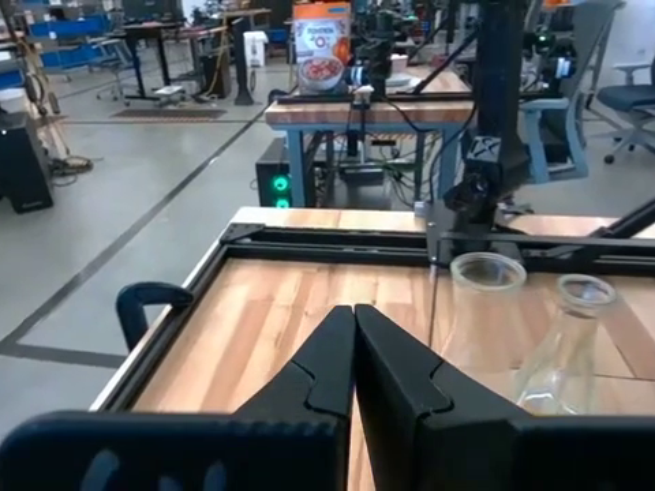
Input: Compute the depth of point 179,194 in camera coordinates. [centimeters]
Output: Point 179,194 sits about 322.9 cm away.
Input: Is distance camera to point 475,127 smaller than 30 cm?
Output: no
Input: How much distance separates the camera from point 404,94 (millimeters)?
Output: Roughly 1664 mm from the viewpoint.
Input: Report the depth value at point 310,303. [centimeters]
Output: Close to 57.6 cm.
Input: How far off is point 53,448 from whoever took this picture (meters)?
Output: The camera is 0.034 m from point 53,448.
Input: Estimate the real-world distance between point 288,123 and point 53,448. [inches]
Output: Around 66.0 in, point to point.
